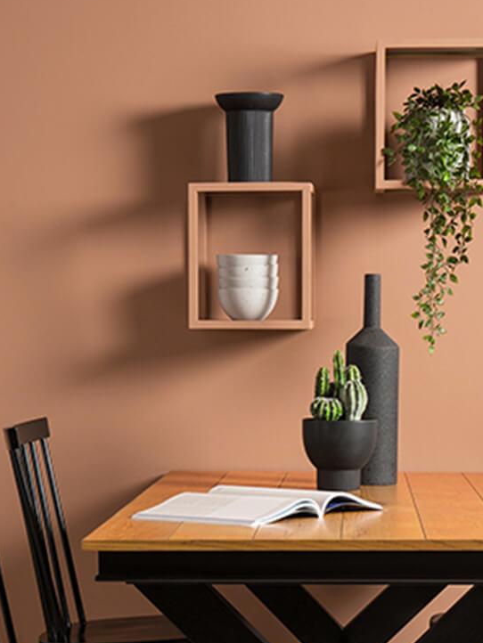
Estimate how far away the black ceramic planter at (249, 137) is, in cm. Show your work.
Edges: (249, 92), (249, 183)
Real size ~ 22.7 cm
Size in the image = 183 - 92 = 91 px
Focal length ~ 1410 px
Depth = focal length * real size / size in the image = 1410 * 22.7 / 91 = 351.7 cm
